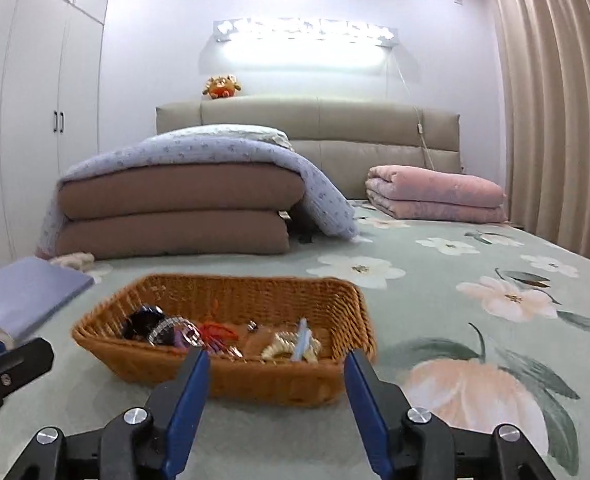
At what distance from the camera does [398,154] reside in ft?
5.876

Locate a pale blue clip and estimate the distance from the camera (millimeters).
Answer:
(301, 338), 289 millimeters

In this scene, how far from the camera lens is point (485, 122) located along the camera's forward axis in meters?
1.915

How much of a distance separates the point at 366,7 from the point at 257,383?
7.737 ft

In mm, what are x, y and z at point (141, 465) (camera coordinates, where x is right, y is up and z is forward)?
(-37, -53, 55)

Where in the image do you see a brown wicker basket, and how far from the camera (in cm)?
(229, 379), 23.6 cm

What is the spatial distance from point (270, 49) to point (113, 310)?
199.3cm

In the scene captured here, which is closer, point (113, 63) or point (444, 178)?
point (444, 178)

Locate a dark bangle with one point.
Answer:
(144, 320)

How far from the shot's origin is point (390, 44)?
1.790 m

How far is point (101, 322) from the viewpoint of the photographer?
0.288 m

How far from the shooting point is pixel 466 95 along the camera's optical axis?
187.4cm

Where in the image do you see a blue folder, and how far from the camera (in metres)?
(22, 291), 0.386 metres

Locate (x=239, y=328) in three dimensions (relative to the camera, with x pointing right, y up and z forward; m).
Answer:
(-0.069, -0.108, 0.375)

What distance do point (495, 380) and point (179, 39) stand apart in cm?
233.6

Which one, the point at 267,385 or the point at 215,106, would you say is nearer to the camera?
the point at 267,385

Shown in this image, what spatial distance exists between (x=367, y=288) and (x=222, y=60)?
74.00 inches

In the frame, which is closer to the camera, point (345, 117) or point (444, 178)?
point (444, 178)

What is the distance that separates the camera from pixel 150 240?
0.695 metres

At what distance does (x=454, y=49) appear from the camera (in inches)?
70.76

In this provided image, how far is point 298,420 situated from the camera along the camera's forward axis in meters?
0.236
